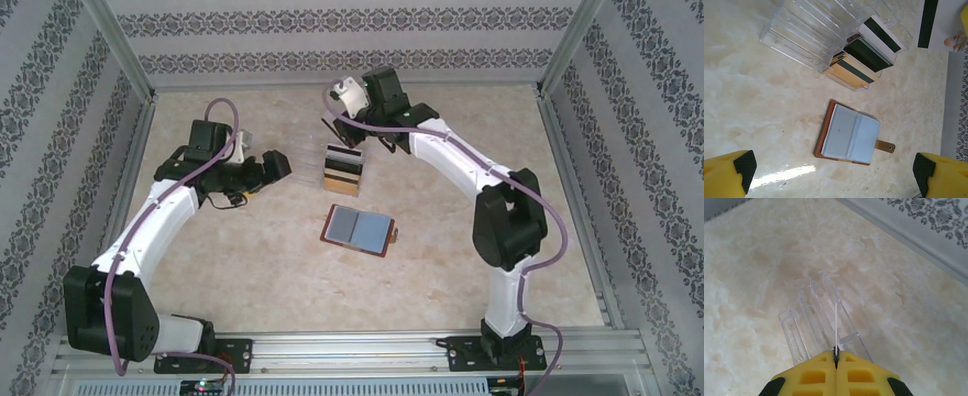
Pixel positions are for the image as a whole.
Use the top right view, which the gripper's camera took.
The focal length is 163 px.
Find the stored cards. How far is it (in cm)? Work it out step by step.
Pixel: (863, 57)
Edge pixels: (863, 64), (874, 47)
Size in pixels = sqrt((874 - 863)^2 + (64 - 47)^2) = 20 px
Actual size ≈ 3.1 cm
Distance = focal length * actual size / size in pixels = 163 * 3.1 / 20 = 25.3 cm
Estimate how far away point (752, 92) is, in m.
0.22
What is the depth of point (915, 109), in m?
0.50
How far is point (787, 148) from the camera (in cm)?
25.2
